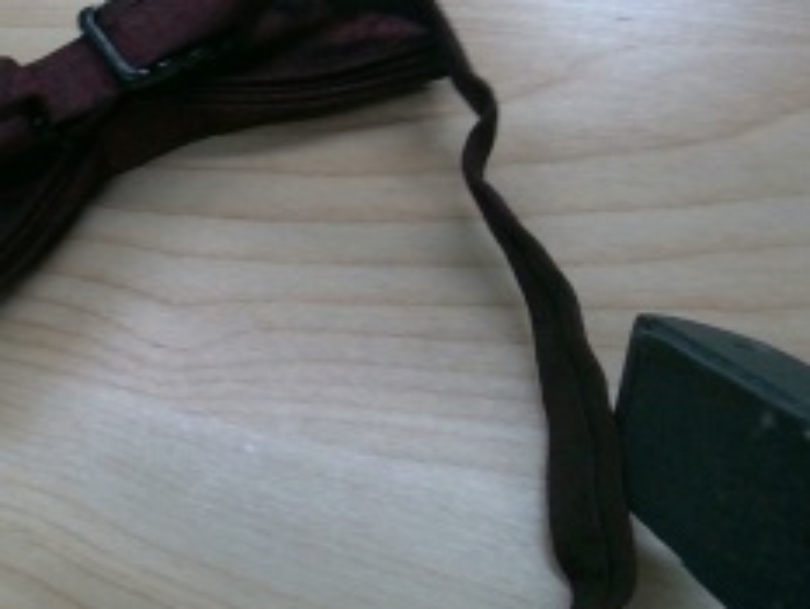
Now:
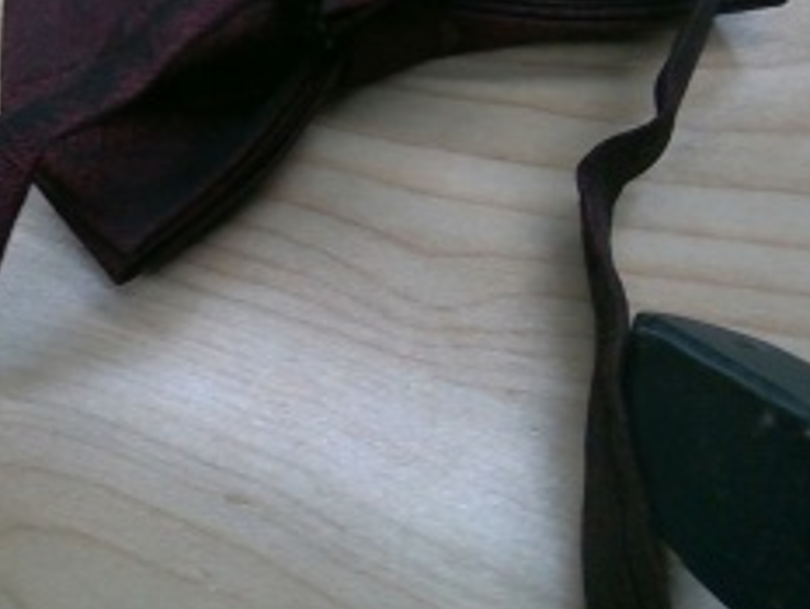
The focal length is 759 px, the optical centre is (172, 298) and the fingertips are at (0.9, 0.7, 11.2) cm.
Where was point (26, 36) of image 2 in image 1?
out of view
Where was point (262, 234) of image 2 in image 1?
[44, 304]
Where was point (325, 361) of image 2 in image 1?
[89, 406]
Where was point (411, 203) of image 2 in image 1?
[166, 264]
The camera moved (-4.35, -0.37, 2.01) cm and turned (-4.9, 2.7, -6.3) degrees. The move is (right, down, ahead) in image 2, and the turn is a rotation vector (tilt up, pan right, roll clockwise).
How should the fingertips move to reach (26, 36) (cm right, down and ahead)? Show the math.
Match in image 1: out of view, so can't triangulate
Estimated depth ≈ 12.0 cm
Right of the camera = (x − centre x) × depth / focal length = (26 − 172) × 12.0 / 759 = -2.3 cm
Down from the camera = (y − centre y) × depth / focal length = (36 − 298) × 12.0 / 759 = -4.1 cm
From the fingertips = (right, down, depth) − fingertips = (-2.3, -4.1, 12.0) − (0.9, 0.7, 11.2) = (-3.2, -4.8, 0.8) cm
Would the fingertips close on that exact spot? no
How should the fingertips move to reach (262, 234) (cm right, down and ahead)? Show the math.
Match in image 1: (44, 304)
Lens distortion: small
With the camera's turn undone = (44, 304) rotated by (4.9, -2.7, 6.3) degrees = (10, 223)
Parallax in x = 10 − 262 = -252 px
Pixels from centre = 10 − 172 = -162 px
Depth = (focal length × move right − pixels from centre × move ahead) / parallax = (759 × (-4.35) − (-162) × 2.01) / (-252) = (-3301.65 − (-325.62)) / (-252) = -2976.03 / (-252) = 11.8 cm
Right of the camera = (x − centre x) × depth / focal length = (262 − 172) × 11.8 / 759 = 1.4 cm
Down from the camera = (y − centre y) × depth / focal length = (234 − 298) × 11.8 / 759 = -1.0 cm
From the fingertips = (right, down, depth) − fingertips = (1.4, -1.0, 11.8) − (0.9, 0.7, 11.2) = (0.5, -1.7, 0.6) cm
Would the fingertips close on that exact spot? maybe
